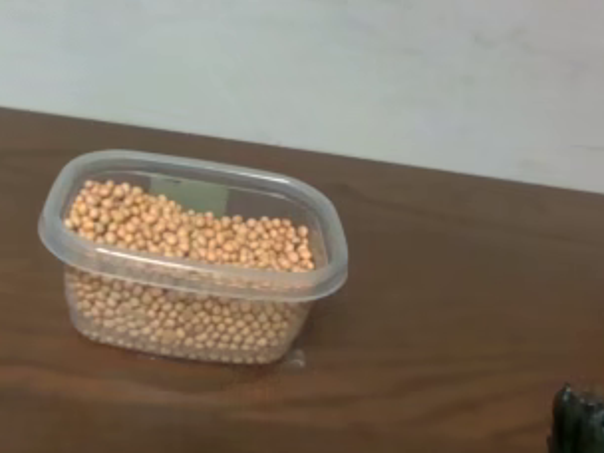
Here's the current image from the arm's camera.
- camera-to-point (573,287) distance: 54 cm
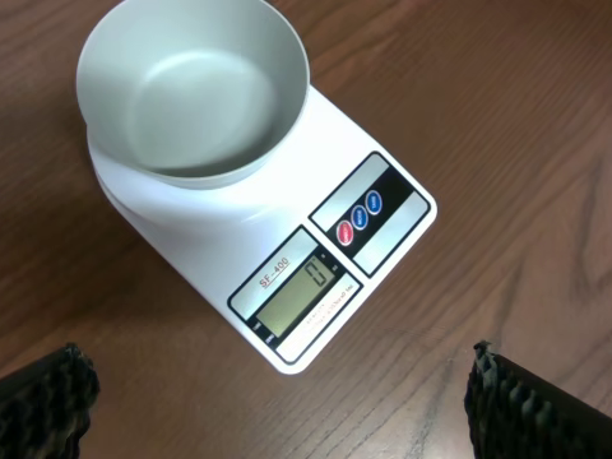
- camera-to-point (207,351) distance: 25 cm
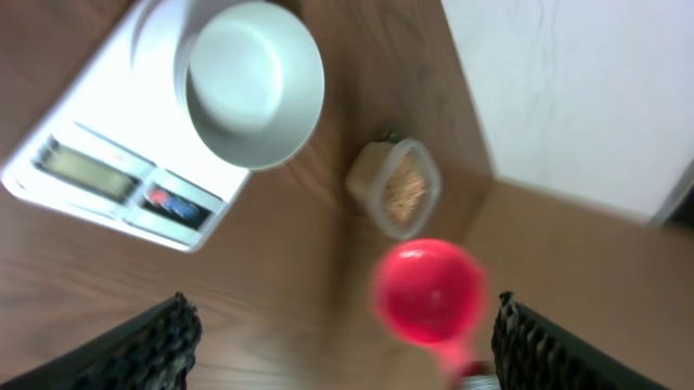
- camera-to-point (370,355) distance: 78 cm
